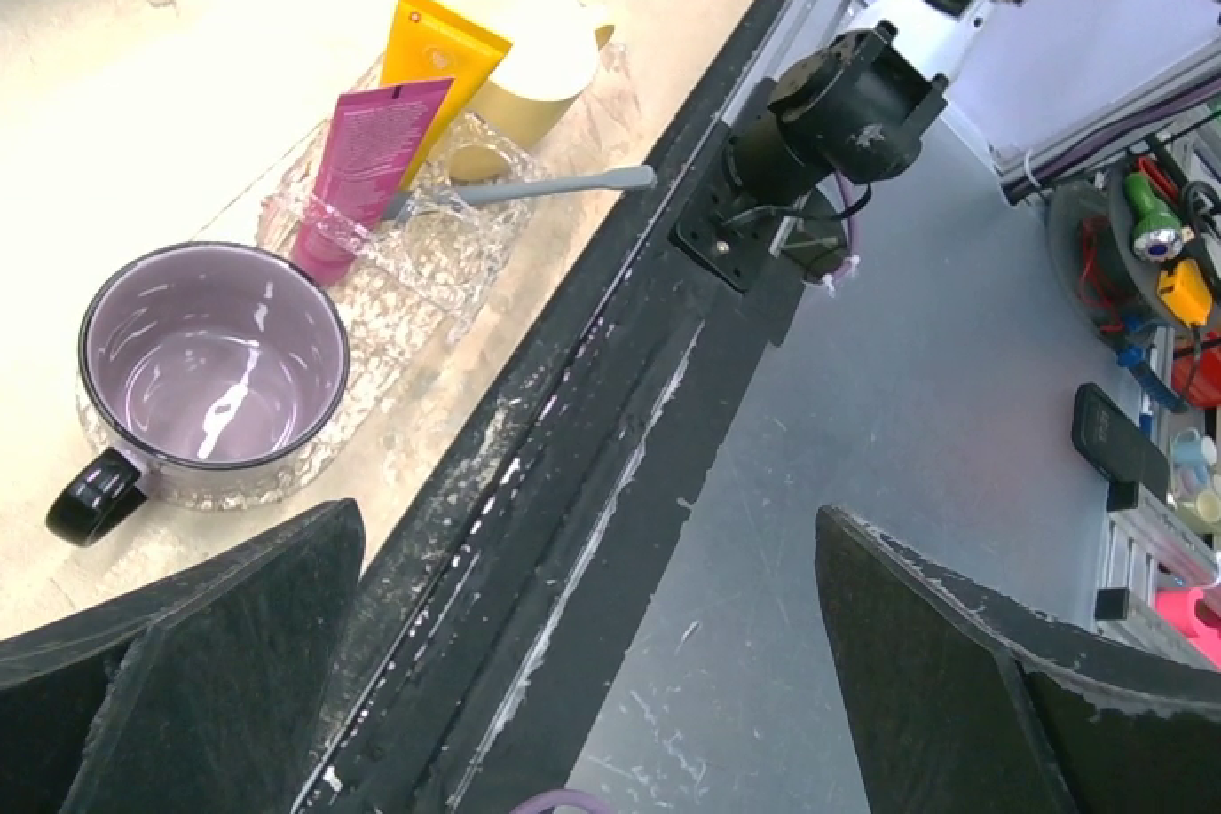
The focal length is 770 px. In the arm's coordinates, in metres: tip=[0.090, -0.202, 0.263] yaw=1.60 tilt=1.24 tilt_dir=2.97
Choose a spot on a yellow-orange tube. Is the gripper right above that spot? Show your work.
Yellow-orange tube: at (444, 46)
Going straight down, the gripper lands at: (338, 606)
Error right in the picture ~ -0.011 m, ignoring height (the point only appears right of the landing spot because of the viewpoint)
Error up in the picture ~ 0.206 m
Picture right, in the arm's axes = (cos(yaw), sin(yaw)) = (cos(1.60), sin(1.60)) = (-0.029, 1.000)
Picture up, in the arm's axes = (-sin(yaw), cos(yaw)) = (-1.000, -0.029)
Move = error right * picture right + error up * picture up = -0.011 * (-0.029, 1.000) + 0.206 * (-1.000, -0.029) = (-0.206, -0.017) m
New position = tip + move = (0.090, -0.202) + (-0.206, -0.017) = (-0.116, -0.219) m
Length of the move = sqrt((-0.206)**2 + (-0.017)**2) = 0.207 m
Lined up (within 0.02 m)? 0.207 >= 0.02, so no
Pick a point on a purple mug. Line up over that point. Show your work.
Purple mug: at (213, 336)
Going straight down, the gripper lands at: (338, 606)
Error right in the picture ~ -0.072 m
Error up in the picture ~ 0.112 m
Picture right, in the arm's axes = (cos(yaw), sin(yaw)) = (cos(1.60), sin(1.60)) = (-0.029, 1.000)
Picture up, in the arm's axes = (-sin(yaw), cos(yaw)) = (-1.000, -0.029)
Move = error right * picture right + error up * picture up = -0.072 * (-0.029, 1.000) + 0.112 * (-1.000, -0.029) = (-0.110, -0.075) m
New position = tip + move = (0.090, -0.202) + (-0.110, -0.075) = (-0.020, -0.277) m
Length of the move = sqrt((-0.110)**2 + (-0.075)**2) = 0.133 m
Lined up before the move (within 0.02 m)? 0.133 >= 0.02, so no
